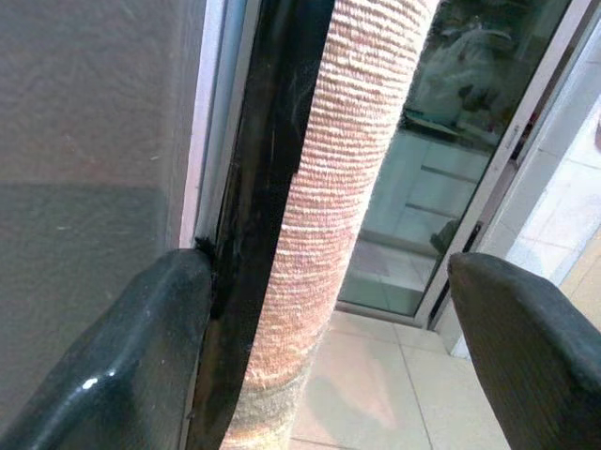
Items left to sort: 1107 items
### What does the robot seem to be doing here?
It seems to be handling a ribbed, woven piece of fabric.

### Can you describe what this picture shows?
Two dark gripper fingers reach in from the bottom corners near a pinkish-beige ribbed fabric and a glossy black edge, with a tiled floor and a metal-framed glass door behind.

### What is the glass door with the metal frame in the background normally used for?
closing off a room

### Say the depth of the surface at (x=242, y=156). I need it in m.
0.08

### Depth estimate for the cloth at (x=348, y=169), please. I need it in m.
0.09

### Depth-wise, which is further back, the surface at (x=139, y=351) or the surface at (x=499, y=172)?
surface at (x=499, y=172)

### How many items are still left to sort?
1107 items

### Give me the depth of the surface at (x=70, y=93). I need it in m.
0.08

